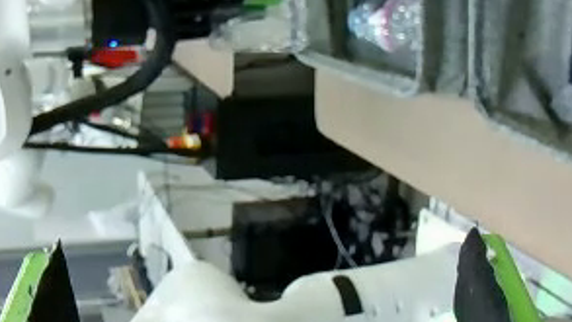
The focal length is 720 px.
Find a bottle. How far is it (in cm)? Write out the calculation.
Location: (389, 24)
Edge pixels: (384, 0), (384, 49)
Span in pixels = 49 − 0 = 49 px
Physical span ≈ 4.8 cm
Depth = focal length × physical span ÷ span in pixels = 720 × 4.8 ÷ 49 = 70.5 cm
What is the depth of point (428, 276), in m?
0.823
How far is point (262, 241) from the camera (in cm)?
299.5
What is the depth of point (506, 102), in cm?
51.0
